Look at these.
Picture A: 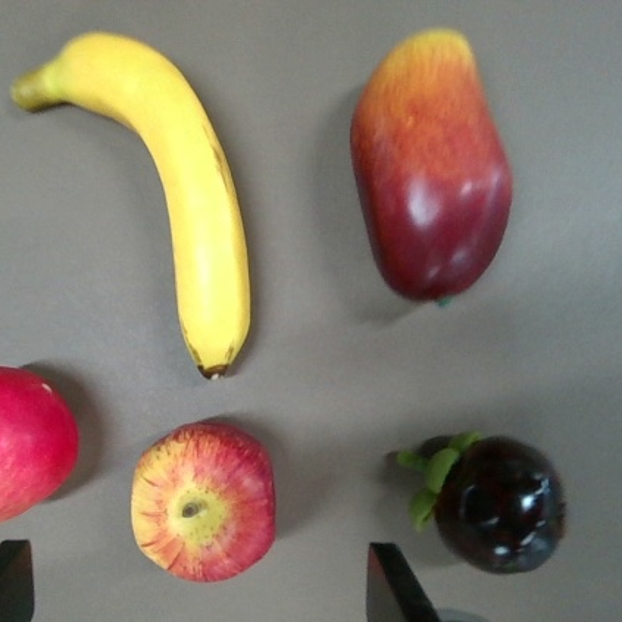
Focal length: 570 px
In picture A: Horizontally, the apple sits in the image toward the left.
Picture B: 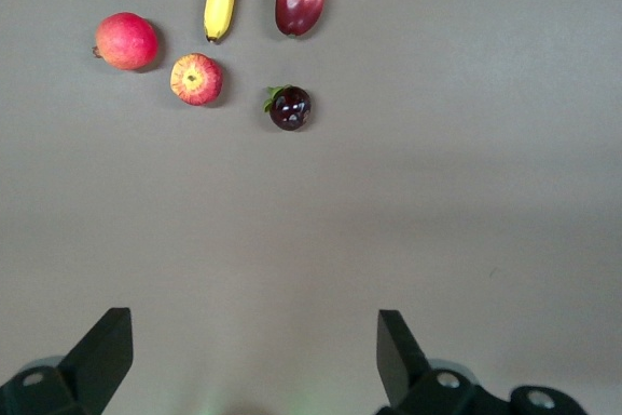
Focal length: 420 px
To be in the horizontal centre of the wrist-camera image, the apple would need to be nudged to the right.
